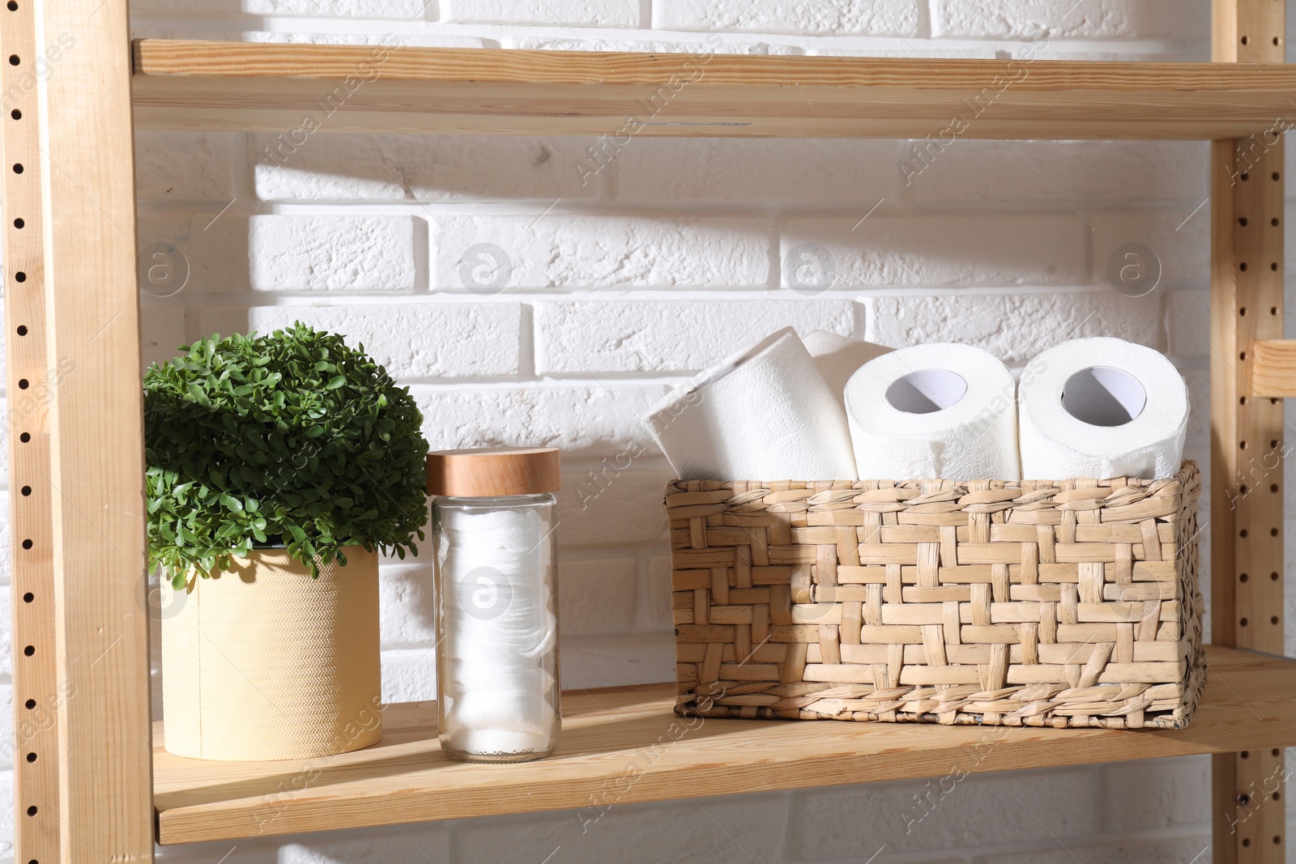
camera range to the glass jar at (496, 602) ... 38.6 inches
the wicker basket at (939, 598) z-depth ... 40.7 inches
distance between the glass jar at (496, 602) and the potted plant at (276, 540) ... 5.1 inches
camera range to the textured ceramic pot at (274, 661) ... 38.4 inches
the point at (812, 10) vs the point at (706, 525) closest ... The point at (706, 525)
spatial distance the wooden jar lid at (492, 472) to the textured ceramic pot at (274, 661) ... 6.5 inches
